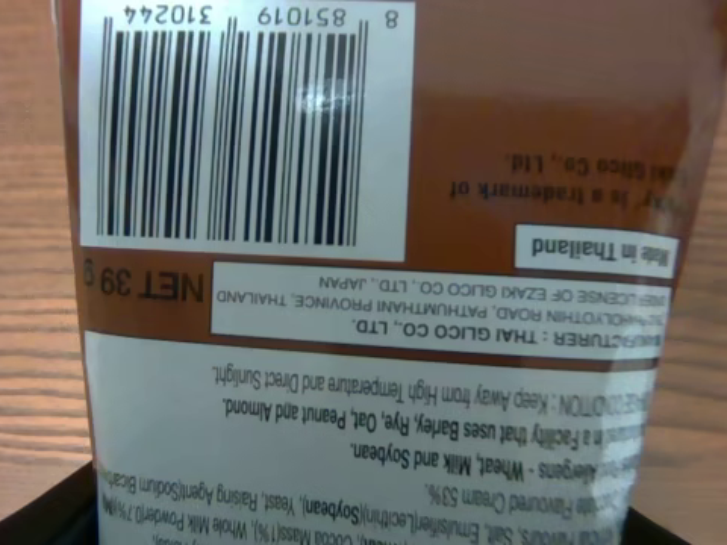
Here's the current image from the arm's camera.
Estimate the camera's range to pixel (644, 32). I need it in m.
0.052 meters, roughly.
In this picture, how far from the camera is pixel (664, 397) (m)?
Around 0.216 meters.
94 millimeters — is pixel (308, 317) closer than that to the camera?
yes
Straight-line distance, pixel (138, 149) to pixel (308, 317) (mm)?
27 millimeters
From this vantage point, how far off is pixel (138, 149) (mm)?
I'd say 54 millimeters.
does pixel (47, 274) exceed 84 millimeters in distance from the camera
yes
